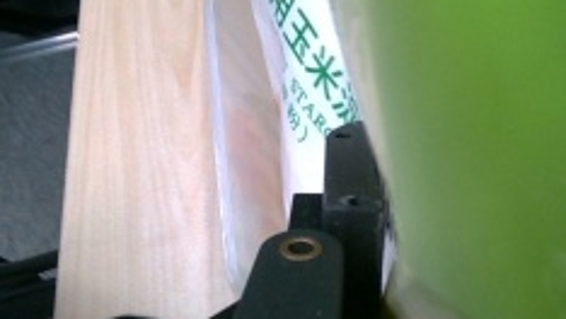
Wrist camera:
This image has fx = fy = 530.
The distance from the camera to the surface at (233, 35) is 7.5 in.
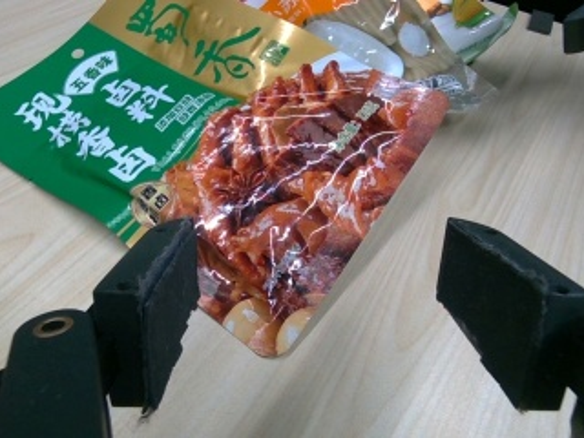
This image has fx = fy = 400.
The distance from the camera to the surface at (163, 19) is 9.8 in.
